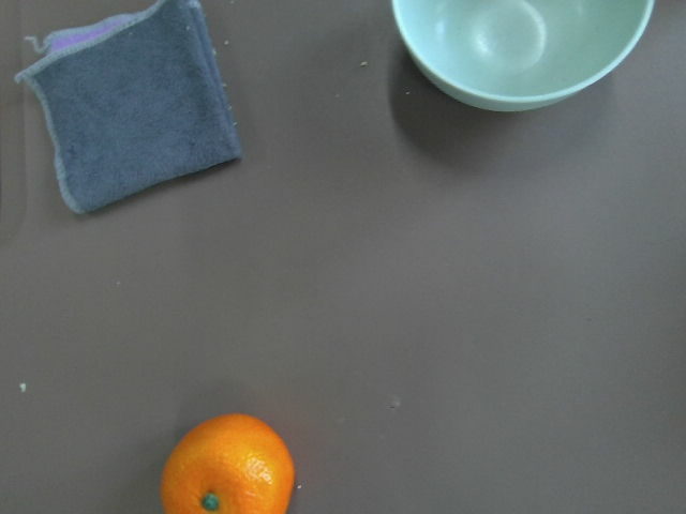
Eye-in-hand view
Prompt: Pixel <167, 412> is how far from the camera? Give it in centimeters. Digits only.
Response: 32.1

Prompt: Pixel <181, 291> is how far from the camera? Give it in centimeters. Digits only.
Response: 32.9

Prompt: Pixel <38, 54> is how far from the camera? Give it in centimeters. Digits only.
Response: 36.1

